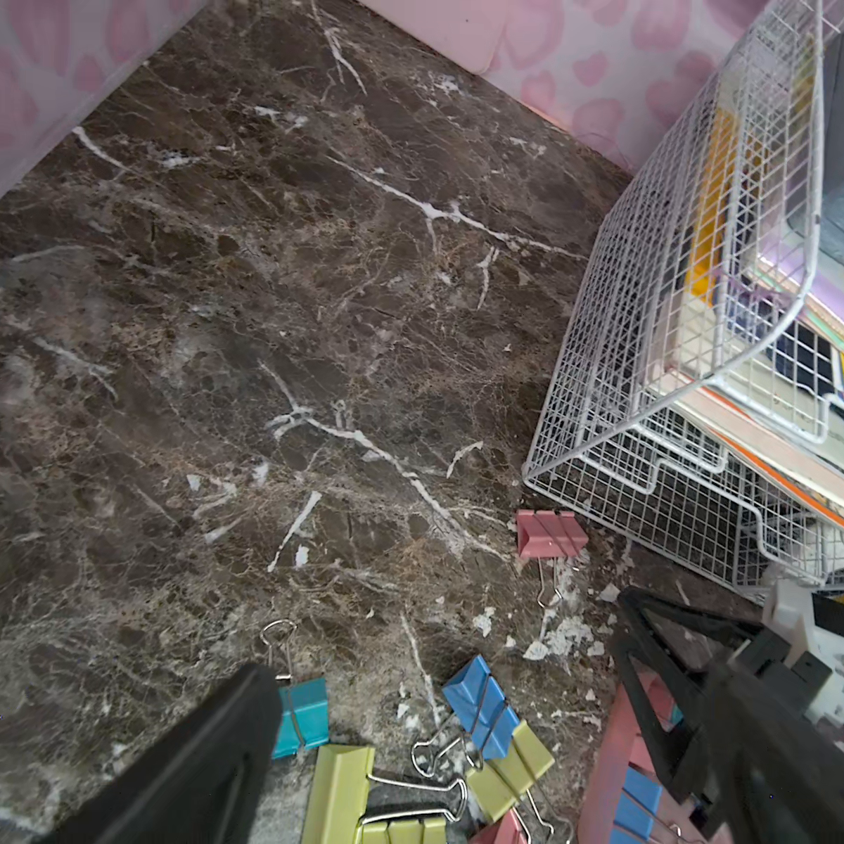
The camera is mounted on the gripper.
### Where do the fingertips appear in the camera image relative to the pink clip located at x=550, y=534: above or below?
below

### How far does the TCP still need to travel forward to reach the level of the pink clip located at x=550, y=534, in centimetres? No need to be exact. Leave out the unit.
22

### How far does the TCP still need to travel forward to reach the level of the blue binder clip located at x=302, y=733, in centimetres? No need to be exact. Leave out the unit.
11

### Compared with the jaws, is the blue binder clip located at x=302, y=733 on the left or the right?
left

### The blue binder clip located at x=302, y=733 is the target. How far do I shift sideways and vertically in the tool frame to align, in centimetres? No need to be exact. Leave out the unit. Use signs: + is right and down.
(-11, 19)

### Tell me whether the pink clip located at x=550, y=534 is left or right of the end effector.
right

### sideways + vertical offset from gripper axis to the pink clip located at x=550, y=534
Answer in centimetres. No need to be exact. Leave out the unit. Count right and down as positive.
(5, 15)

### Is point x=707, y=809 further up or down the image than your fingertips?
down

